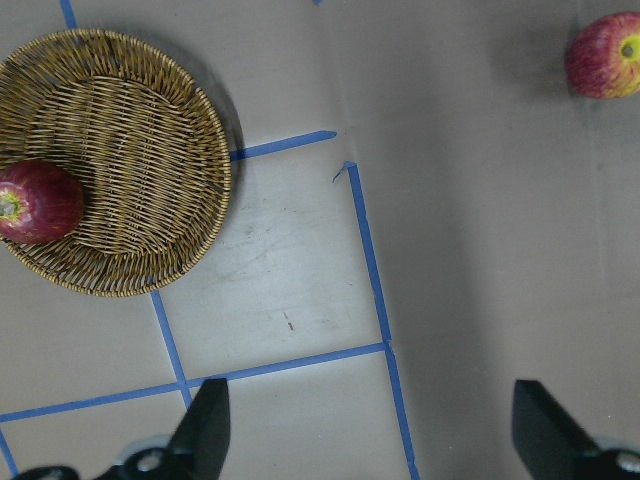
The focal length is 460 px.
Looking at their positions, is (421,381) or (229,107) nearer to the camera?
(229,107)

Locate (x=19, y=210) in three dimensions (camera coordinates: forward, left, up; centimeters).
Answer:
(40.1, 26.6, 2.5)

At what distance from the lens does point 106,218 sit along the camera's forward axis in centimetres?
47.1

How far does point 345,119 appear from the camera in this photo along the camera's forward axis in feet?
1.503

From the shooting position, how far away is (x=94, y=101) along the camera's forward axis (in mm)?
447

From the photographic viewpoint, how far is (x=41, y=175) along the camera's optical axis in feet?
1.351

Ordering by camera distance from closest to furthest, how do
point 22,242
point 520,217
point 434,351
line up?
point 22,242
point 520,217
point 434,351

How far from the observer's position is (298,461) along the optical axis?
0.538 meters

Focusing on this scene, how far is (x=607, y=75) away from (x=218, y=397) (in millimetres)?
415

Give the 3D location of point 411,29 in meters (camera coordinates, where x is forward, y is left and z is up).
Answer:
(0.441, -0.083, 0.200)

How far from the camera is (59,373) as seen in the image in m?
0.517

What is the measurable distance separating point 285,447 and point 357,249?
248 millimetres

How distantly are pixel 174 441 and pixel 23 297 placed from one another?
1.576 ft

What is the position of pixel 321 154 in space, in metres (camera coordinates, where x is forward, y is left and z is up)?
(0.465, 0.003, 0.085)

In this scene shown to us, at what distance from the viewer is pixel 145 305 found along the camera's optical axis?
0.499 meters

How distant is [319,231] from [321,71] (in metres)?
0.158

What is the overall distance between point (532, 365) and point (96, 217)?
1.610ft

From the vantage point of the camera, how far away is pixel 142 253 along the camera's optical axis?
480 mm

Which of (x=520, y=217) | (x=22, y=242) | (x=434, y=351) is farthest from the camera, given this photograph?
(x=434, y=351)

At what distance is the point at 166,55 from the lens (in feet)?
1.463

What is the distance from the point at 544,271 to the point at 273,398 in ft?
1.069

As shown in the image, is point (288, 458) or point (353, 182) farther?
point (288, 458)
